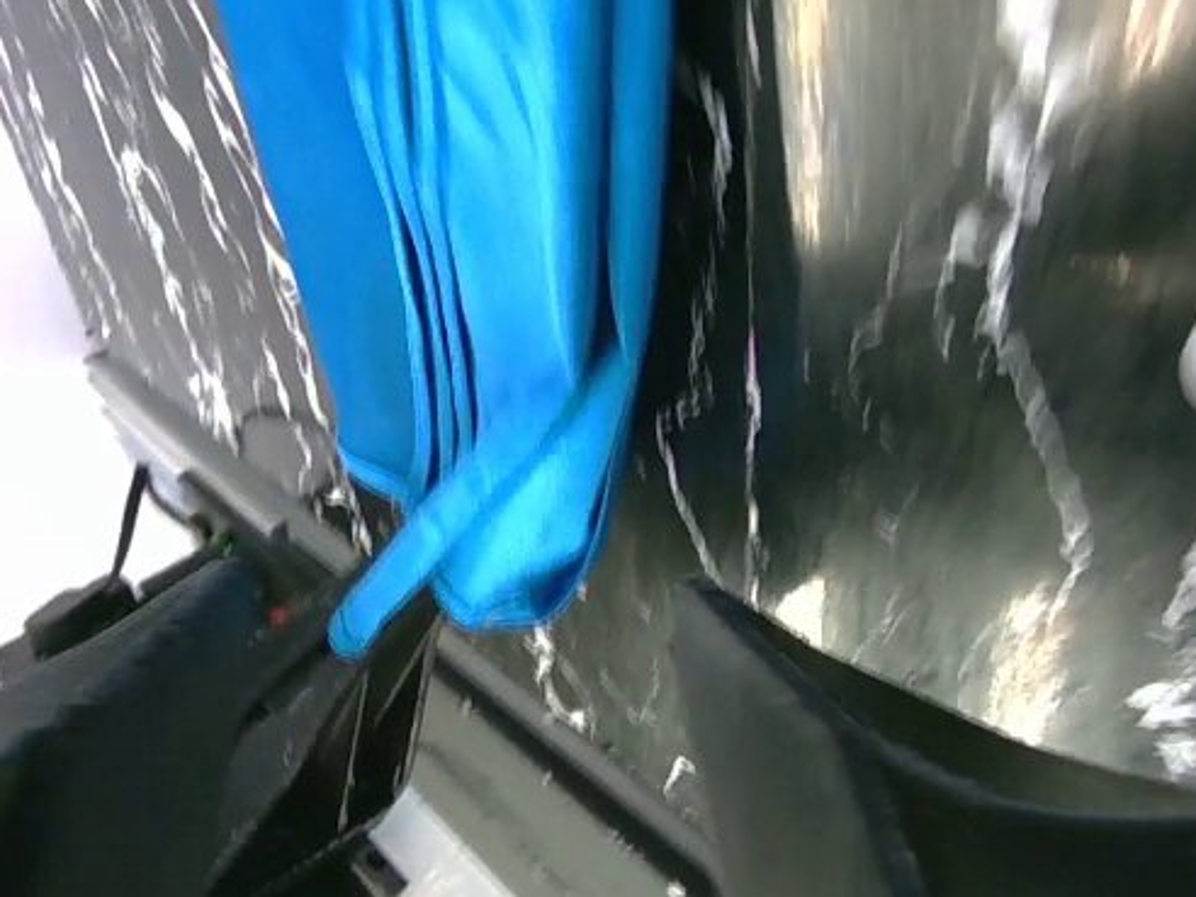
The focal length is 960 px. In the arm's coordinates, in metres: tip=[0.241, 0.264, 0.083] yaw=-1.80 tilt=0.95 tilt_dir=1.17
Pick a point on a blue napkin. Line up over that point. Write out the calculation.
Blue napkin: at (465, 23)
Where the gripper would land: (759, 416)
Offset right in the image ≈ -0.076 m
Offset up in the image ≈ 0.055 m
Image right, in the arm's axes = (cos(yaw), sin(yaw)) = (cos(-1.80), sin(-1.80)) = (-0.227, -0.974)
Image up, in the arm's axes = (-sin(yaw), cos(yaw)) = (0.974, -0.227)
Move = offset right * image right + offset up * image up = -0.076 * (-0.227, -0.974) + 0.055 * (0.974, -0.227) = (0.071, 0.062) m
New position = tip + move = (0.241, 0.264) + (0.071, 0.062) = (0.312, 0.326) m
Length of the move = sqrt(0.071^2 + 0.062^2) = 0.094 m
Lined up before the move (within 0.02 m)? 0.094 >= 0.02, so no
